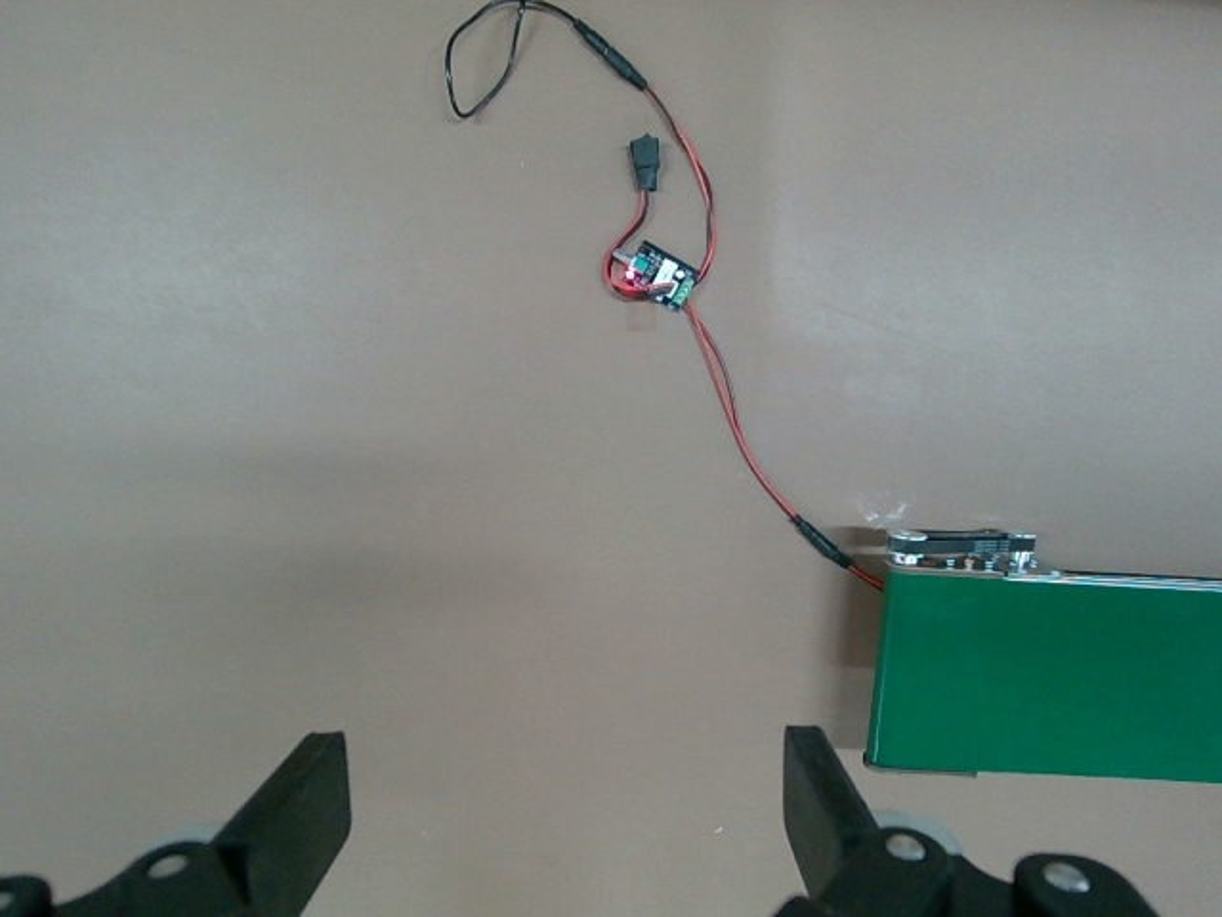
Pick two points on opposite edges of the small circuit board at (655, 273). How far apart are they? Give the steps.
Real span ~ 4.9 cm
Opposite edges: (633, 260), (689, 293)
Span in pixels = sqrt((689 - 633)**2 + (293 - 260)**2) = 65 px
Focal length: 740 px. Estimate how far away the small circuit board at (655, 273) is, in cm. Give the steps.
Distance from the camera = focal length * real span / span in pixels = 740 * 4.9 / 65 = 55.8 cm
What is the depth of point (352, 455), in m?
0.584
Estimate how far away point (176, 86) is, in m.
0.542
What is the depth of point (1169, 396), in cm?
57.9
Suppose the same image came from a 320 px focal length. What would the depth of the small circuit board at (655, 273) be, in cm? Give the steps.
Distance from the camera = focal length * real span / span in pixels = 320 * 4.9 / 65 = 24.1 cm
